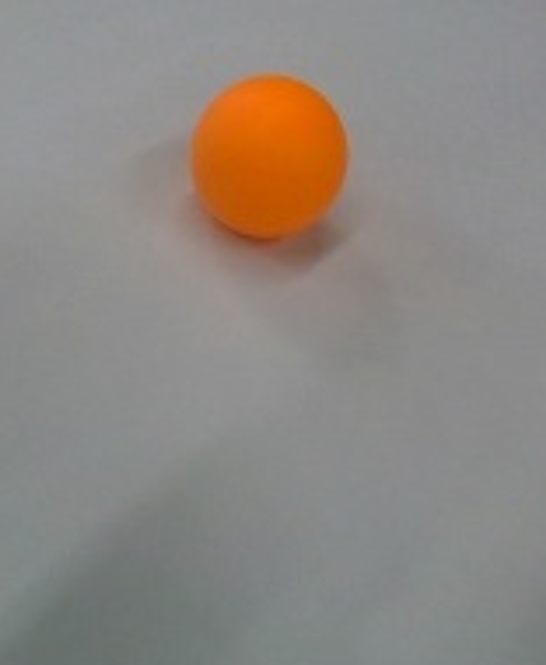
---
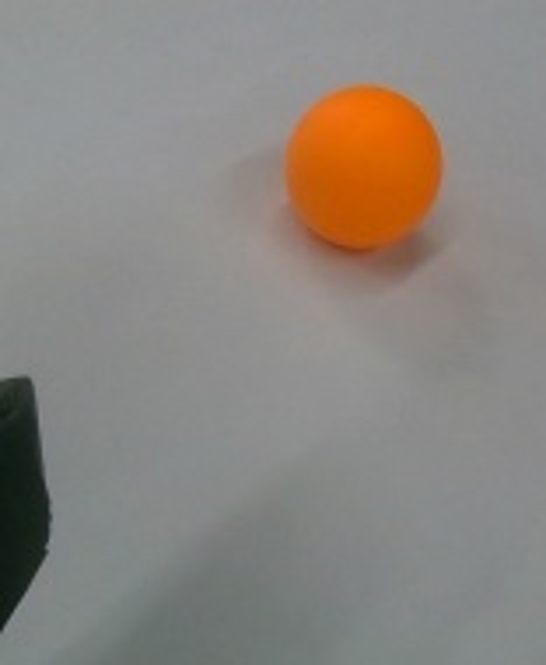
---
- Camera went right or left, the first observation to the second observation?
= left
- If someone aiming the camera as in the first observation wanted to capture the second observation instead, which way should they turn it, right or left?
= left
